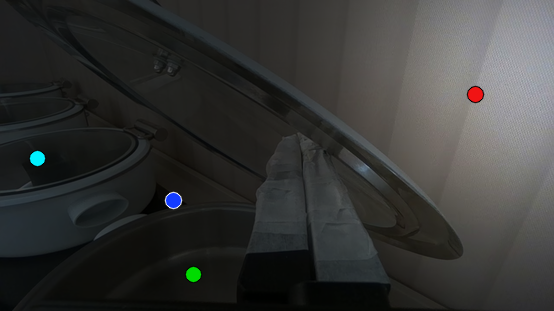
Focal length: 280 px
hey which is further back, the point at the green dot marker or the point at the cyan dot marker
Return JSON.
{"answer": "point at the cyan dot marker"}
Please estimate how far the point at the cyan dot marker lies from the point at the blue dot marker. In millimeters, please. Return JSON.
{"answer_mm": 305}
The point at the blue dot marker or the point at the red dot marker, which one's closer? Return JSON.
{"answer": "point at the red dot marker"}
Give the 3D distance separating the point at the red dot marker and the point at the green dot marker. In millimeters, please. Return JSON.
{"answer_mm": 380}
